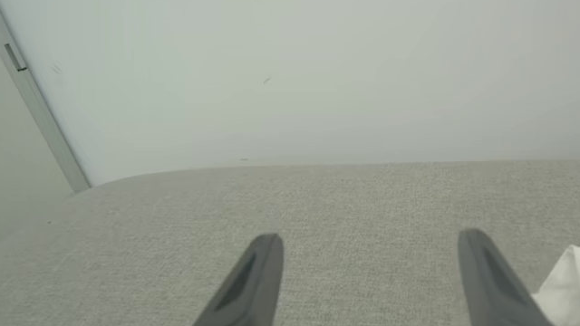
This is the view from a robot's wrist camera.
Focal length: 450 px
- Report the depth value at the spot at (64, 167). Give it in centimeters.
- Around 77.0cm.
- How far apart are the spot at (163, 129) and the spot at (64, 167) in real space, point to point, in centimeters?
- 18.4cm or so.
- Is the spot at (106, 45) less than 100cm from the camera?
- yes
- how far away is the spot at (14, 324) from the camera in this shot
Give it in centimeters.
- It's 30.4cm away.
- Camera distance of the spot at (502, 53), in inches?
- The depth is 19.2in.
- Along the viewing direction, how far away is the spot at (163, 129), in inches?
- Maybe 27.7in.
